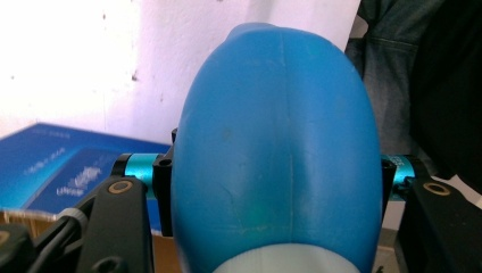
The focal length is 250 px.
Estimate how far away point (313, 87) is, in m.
0.069
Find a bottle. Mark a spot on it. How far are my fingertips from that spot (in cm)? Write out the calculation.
Where the fingertips would meet: at (262, 152), depth ≈ 11.4 cm
Bottle: at (275, 149), depth ≈ 6.4 cm
Ahead = object depth − fingertip depth = 6.4 − 11.4 = -5.0 cm
Right of the fingertips ≈ -0.1 cm
Down from the fingertips ≈ -0.4 cm
Distance = √(ahead² + right² + down²) = √((-5.0)² + (-0.1)² + (-0.4)²) = 5.0 cm
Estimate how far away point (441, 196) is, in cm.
7.1
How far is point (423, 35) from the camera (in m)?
0.369
